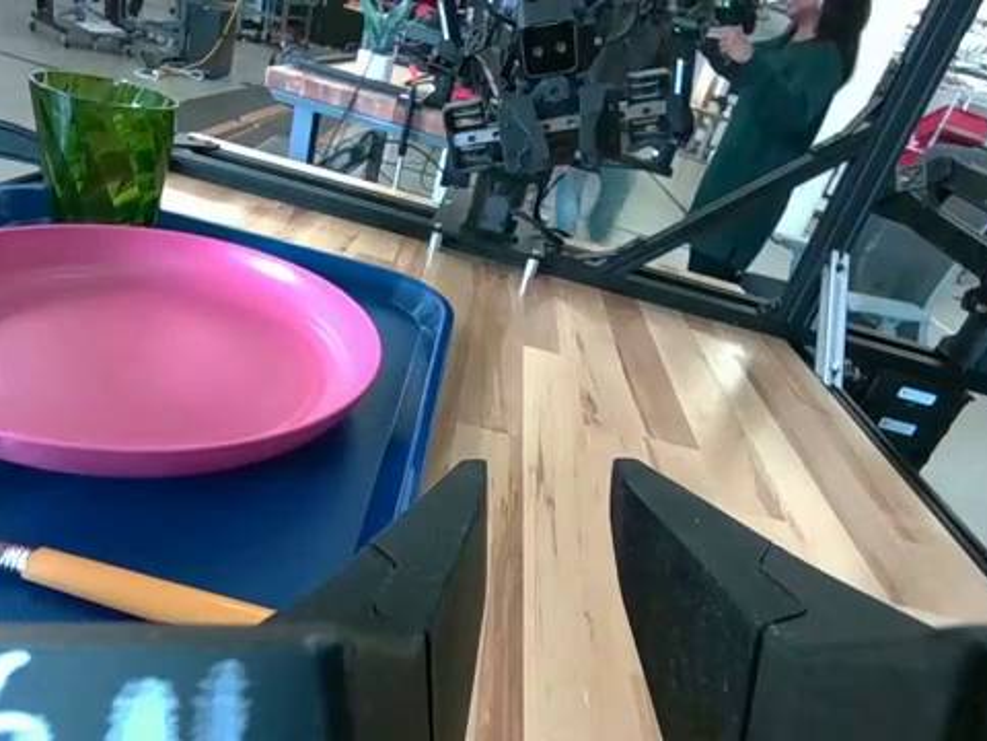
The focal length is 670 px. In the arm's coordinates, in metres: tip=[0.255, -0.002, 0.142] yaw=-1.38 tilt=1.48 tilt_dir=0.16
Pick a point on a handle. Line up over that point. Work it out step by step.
Handle: at (132, 593)
Going straight down, the gripper lands: below the picture
Gap right in the picture ≈ -0.110 m
Gap up in the picture ≈ 0.093 m
Picture right, in the arm's axes = (cos(yaw), sin(yaw)) = (cos(-1.38), sin(-1.38)) = (0.190, -0.982)
Picture up, in the arm's axes = (-sin(yaw), cos(yaw)) = (0.982, 0.190)
Move = gap right * picture right + gap up * picture up = -0.110 * (0.190, -0.982) + 0.093 * (0.982, 0.190) = (0.070, 0.126) m
New position = tip + move = (0.255, -0.002) + (0.070, 0.126) = (0.325, 0.124) m
Length of the move = sqrt(0.070^2 + 0.126^2) = 0.144 m
Lined up already (within 0.02 m)? 0.144 >= 0.02, so no
